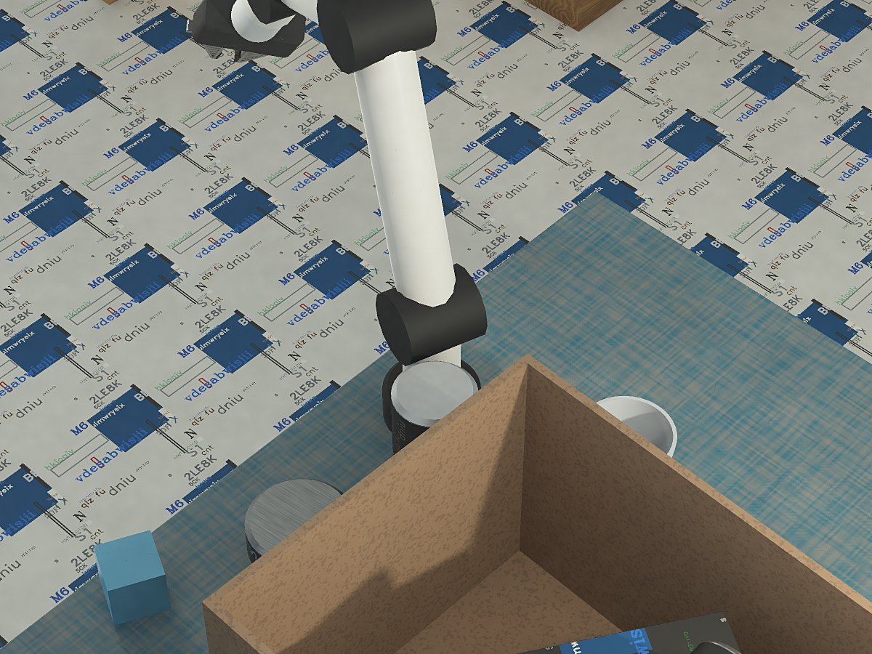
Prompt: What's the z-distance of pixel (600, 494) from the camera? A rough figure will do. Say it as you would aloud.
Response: one hundred fifty-one centimetres

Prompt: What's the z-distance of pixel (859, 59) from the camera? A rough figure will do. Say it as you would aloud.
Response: three hundred one centimetres

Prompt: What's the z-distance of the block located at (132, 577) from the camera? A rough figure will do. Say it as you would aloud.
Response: one hundred fifty-eight centimetres

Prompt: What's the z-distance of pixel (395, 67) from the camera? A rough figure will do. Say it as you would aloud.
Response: one hundred fifty-three centimetres

